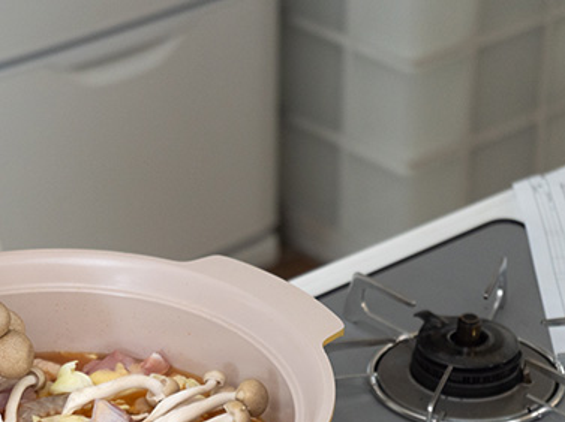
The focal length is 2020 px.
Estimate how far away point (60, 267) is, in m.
1.047
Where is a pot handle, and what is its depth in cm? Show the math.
Pixel: (275, 291)
Edges: (198, 258), (342, 331)
Size in pixels = √((342 - 198)² + (331 - 258)²) = 161 px
Physical size ≈ 7.9 cm
Depth = focal length · physical size / size in pixels = 2020 · 7.9 / 161 = 99.1 cm
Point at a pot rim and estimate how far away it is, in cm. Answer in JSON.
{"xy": [215, 268], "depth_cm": 101.7}
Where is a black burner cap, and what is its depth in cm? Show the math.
Pixel: (466, 356)
Edges: (414, 344), (520, 367)
Size in pixels = √((520 - 414)² + (367 - 344)²) = 108 px
Physical size ≈ 5.9 cm
Depth = focal length · physical size / size in pixels = 2020 · 5.9 / 108 = 110.4 cm
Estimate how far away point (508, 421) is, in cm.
106.3
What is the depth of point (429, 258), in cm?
124.3
